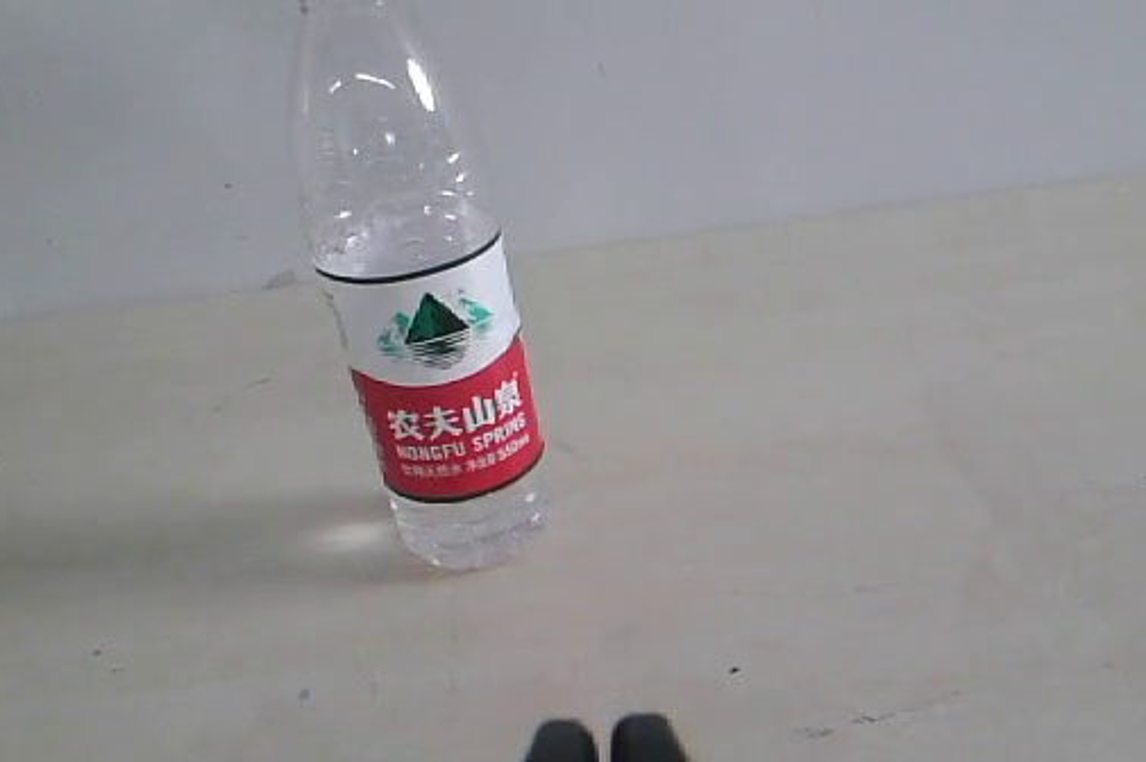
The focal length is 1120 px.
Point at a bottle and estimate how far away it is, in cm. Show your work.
Position in the image: (407, 239)
Opposite edges: (328, 297), (504, 261)
Size in pixels = √((504 - 328)² + (297 - 261)²) = 180 px
True size ≈ 6.0 cm
Depth = focal length · true size / size in pixels = 1120 · 6.0 / 180 = 37.3 cm
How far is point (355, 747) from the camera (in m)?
0.370
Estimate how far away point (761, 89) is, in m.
0.647
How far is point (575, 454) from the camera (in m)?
0.500
